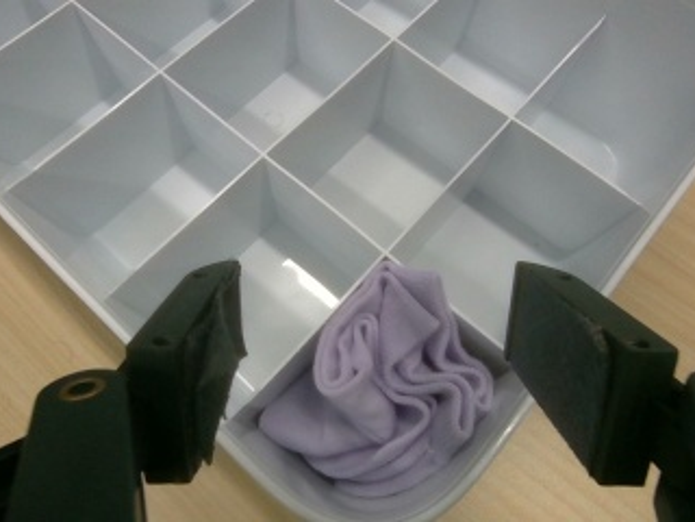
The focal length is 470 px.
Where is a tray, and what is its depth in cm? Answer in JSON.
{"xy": [311, 138], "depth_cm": 20.5}
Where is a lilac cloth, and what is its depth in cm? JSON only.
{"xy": [378, 416], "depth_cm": 15.6}
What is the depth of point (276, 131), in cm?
25.2
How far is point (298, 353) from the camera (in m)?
0.160
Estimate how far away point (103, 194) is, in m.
0.217
